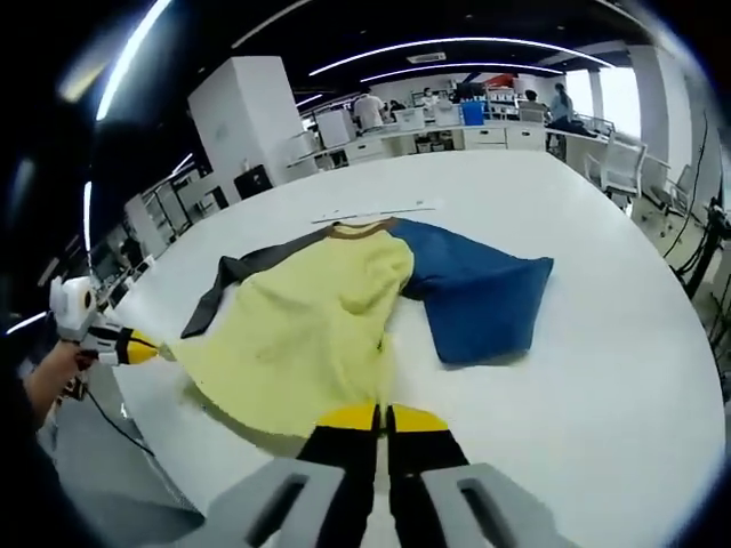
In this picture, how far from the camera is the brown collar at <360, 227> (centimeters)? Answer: 43.8 cm
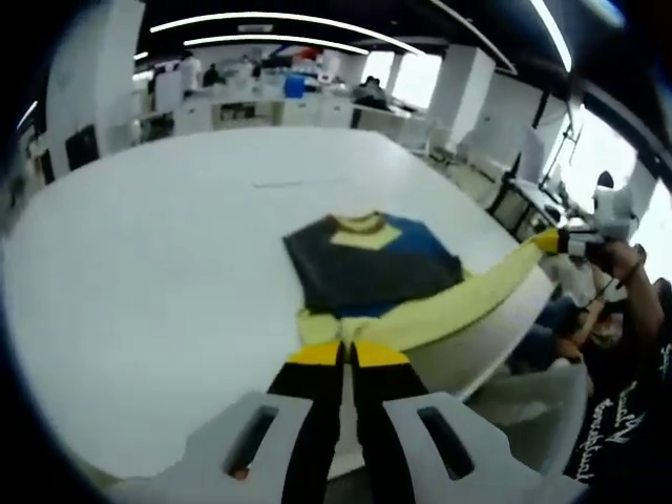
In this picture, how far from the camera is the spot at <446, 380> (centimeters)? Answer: 24.3 cm
